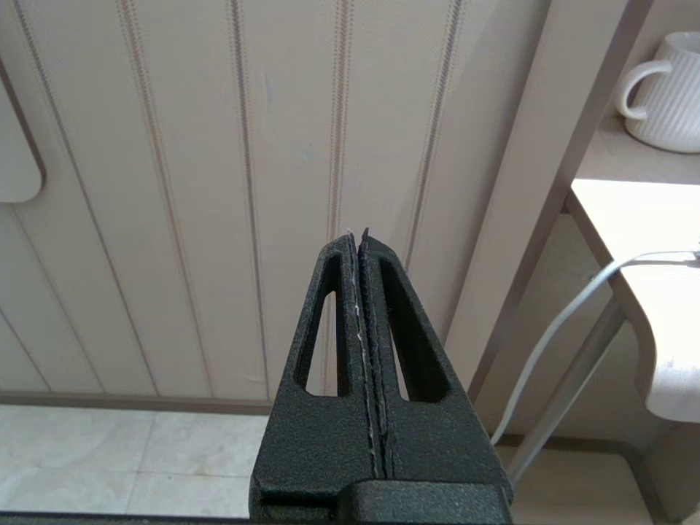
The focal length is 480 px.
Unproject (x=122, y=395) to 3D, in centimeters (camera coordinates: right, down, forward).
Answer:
(-45.8, 26.7, 90.0)

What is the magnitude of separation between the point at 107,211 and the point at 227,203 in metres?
0.169

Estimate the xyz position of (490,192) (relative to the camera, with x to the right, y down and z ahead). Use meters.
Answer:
(0.185, -0.093, 0.645)

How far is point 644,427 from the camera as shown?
98.4 centimetres

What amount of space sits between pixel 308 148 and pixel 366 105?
0.089 m

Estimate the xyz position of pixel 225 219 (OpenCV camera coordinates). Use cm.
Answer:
(-17.7, -6.0, 65.4)

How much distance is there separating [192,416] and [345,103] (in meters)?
0.695

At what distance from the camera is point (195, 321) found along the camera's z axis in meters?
0.780

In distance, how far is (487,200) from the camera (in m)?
0.653

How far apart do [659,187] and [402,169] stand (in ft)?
0.916

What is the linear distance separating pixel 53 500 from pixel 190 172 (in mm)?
644

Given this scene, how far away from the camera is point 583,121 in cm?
39.5

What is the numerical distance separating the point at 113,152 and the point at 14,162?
0.124m

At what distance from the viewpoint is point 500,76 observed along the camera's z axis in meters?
0.547

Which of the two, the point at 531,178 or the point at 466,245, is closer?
the point at 531,178

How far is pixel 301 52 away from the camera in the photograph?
0.523 m

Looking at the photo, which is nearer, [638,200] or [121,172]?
[638,200]

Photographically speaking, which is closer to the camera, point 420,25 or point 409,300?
point 409,300

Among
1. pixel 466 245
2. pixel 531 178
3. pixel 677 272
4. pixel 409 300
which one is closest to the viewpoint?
pixel 409 300

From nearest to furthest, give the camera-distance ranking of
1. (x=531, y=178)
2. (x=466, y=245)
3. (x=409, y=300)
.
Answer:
(x=409, y=300), (x=531, y=178), (x=466, y=245)

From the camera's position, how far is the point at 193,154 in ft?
1.930

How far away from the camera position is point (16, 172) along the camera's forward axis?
0.569 metres

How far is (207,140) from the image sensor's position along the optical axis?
57.8cm
